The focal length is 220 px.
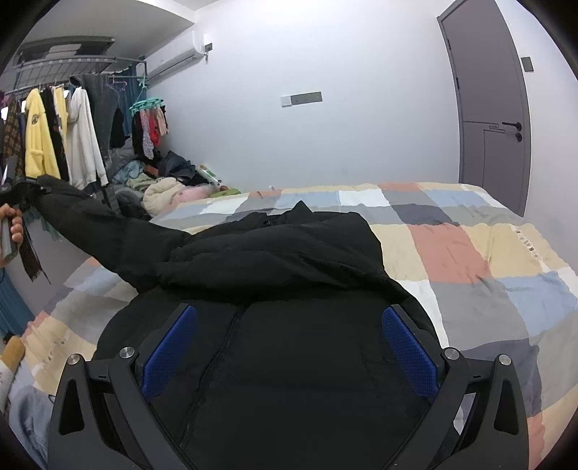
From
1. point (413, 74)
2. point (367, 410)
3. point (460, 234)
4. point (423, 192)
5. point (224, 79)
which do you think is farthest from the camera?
point (224, 79)

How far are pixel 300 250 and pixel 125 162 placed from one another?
2.16m

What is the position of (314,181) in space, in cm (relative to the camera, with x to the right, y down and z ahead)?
(24.0, -52.1, 189.9)

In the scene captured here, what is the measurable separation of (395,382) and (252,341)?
0.19 m

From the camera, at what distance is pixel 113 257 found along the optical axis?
1.279 feet

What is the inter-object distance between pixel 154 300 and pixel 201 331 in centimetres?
18.0

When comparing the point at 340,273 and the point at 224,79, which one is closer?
the point at 340,273

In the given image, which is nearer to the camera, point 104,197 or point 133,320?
point 133,320

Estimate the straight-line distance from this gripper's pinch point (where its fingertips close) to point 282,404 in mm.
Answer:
150

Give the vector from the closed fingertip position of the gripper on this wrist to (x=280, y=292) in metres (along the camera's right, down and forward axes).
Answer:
(-0.012, 0.046, 0.220)

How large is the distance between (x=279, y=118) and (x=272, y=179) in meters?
0.57

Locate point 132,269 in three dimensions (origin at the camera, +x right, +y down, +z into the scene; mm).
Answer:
(-351, 66, 411)

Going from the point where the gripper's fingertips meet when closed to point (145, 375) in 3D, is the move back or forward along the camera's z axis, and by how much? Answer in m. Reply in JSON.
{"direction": "back", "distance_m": 0.072}

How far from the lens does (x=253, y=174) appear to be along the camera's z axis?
1.98 m

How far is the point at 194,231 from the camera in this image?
0.76 meters

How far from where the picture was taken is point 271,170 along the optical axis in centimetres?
193.2

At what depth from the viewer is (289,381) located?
0.702ft

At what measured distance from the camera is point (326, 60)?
1357 mm

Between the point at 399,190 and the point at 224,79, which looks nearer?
the point at 399,190

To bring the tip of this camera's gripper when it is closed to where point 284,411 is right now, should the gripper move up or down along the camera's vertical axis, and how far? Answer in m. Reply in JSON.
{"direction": "down", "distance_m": 0.142}

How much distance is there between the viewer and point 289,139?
5.787ft

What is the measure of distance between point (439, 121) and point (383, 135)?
56.5 cm

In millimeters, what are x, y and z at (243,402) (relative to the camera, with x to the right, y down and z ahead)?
(-48, 178, 193)

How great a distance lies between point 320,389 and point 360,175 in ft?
6.03

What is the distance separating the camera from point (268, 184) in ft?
6.56

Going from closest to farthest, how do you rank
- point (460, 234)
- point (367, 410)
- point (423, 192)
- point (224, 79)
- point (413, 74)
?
point (367, 410) → point (460, 234) → point (423, 192) → point (413, 74) → point (224, 79)

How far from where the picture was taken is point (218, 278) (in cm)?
35.6
